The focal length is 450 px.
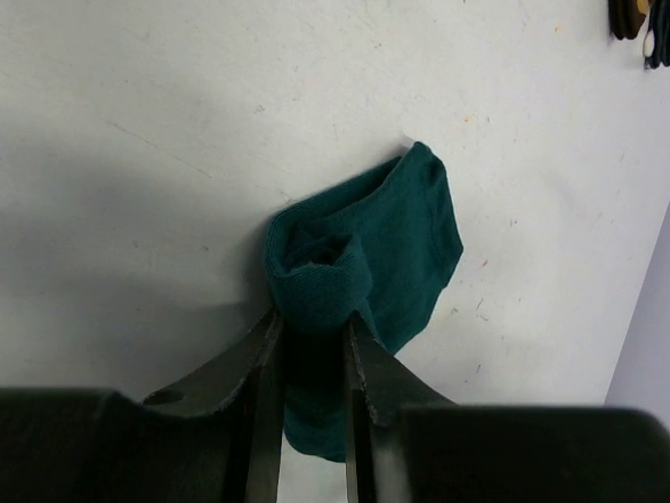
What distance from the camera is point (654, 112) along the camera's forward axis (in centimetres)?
47.6

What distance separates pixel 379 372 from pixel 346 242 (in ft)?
0.26

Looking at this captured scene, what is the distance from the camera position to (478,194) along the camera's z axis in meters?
0.26

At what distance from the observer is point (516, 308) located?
33.0 centimetres

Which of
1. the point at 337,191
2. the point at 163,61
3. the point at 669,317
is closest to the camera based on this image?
the point at 163,61

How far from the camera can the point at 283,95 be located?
15.1 cm

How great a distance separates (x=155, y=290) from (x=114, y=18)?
0.240ft

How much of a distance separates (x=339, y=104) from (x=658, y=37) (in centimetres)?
38.8

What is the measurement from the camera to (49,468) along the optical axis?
0.100 ft

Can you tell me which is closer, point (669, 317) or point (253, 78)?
point (253, 78)

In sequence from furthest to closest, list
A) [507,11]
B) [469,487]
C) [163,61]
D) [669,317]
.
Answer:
[669,317]
[507,11]
[163,61]
[469,487]

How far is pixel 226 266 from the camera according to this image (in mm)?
150

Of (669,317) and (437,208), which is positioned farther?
(669,317)

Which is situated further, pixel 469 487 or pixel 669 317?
pixel 669 317

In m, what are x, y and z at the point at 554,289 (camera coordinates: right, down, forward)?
(0.187, 0.032, 0.378)

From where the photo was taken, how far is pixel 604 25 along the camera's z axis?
0.33 meters

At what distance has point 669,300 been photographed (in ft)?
2.10

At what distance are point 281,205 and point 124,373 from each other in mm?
74

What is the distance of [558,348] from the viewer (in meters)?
0.43

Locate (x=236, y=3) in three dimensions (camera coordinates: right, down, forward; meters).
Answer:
(-0.029, -0.073, 0.133)

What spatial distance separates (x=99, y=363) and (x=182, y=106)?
0.08 metres

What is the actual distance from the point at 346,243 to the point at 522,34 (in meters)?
0.18

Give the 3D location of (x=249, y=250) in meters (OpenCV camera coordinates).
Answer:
(-0.030, 0.000, 0.154)
